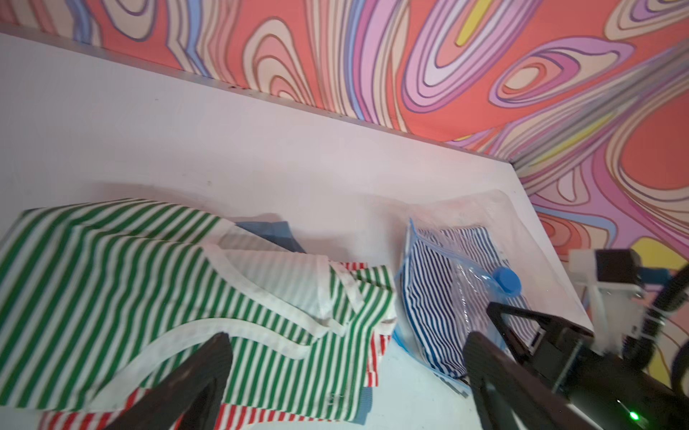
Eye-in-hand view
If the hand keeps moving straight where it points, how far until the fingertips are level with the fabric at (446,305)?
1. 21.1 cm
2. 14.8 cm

1

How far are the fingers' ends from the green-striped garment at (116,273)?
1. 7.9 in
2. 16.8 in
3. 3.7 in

1

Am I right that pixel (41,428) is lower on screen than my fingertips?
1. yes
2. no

1

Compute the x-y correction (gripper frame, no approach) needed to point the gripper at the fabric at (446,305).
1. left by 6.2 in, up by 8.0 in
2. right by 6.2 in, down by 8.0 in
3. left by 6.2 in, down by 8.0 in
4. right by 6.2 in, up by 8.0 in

2

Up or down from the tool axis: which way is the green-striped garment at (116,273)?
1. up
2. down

2

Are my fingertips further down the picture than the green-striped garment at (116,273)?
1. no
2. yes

2

